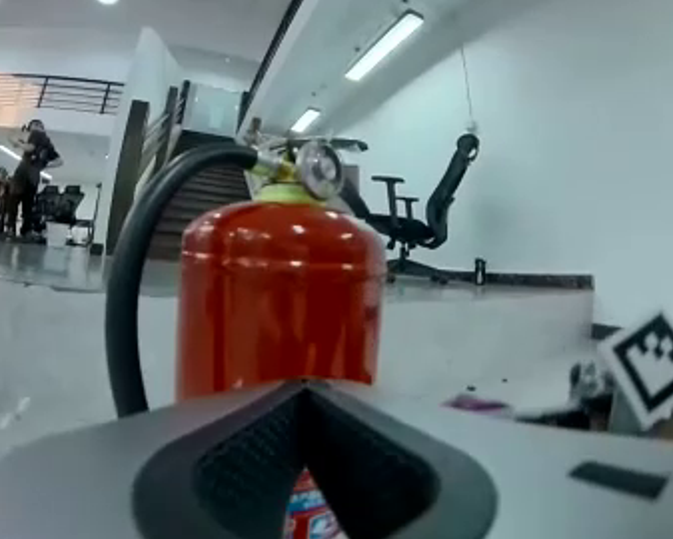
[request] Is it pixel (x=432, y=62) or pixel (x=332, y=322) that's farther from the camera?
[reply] Pixel (x=432, y=62).
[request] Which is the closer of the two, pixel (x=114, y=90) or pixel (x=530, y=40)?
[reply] Pixel (x=530, y=40).
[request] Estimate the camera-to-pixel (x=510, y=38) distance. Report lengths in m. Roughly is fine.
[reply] 1.8 m.
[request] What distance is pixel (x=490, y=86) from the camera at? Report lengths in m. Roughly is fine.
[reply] 2.0 m.
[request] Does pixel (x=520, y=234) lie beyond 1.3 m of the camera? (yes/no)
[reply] Yes.
